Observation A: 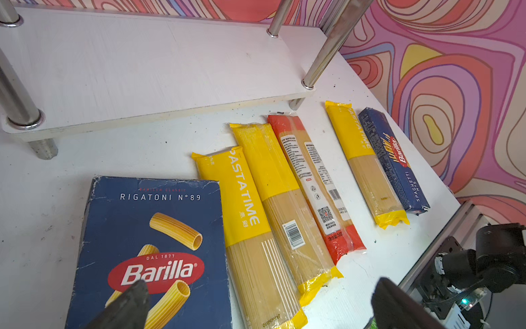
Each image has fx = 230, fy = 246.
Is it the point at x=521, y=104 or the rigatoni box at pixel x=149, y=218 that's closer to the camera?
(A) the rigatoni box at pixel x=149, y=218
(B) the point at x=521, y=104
(A)
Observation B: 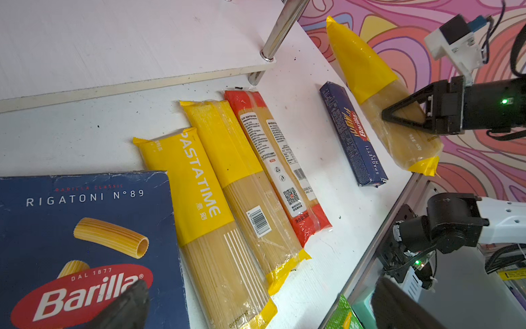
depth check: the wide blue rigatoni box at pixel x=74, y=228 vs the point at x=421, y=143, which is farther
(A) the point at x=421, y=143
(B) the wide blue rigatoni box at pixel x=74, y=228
(A)
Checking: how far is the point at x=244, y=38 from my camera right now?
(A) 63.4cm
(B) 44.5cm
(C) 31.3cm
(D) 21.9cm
(B)
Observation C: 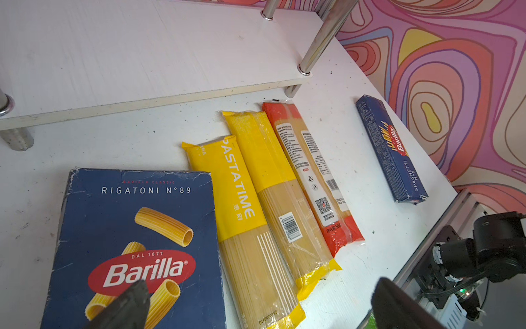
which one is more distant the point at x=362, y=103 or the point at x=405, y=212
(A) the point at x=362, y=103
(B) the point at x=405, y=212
(A)
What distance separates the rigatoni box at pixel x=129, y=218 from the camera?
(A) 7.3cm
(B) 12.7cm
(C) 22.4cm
(C)
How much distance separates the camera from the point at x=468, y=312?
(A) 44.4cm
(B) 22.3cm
(A)
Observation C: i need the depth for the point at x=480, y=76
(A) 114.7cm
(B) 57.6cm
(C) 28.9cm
(B)
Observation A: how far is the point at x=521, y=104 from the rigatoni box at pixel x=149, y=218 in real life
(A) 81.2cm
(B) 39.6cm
(A)
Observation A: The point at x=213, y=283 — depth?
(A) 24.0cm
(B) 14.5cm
(A)
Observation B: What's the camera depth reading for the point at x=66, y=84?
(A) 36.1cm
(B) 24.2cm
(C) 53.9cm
(B)
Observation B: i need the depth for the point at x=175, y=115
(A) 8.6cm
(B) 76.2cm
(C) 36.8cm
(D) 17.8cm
(C)
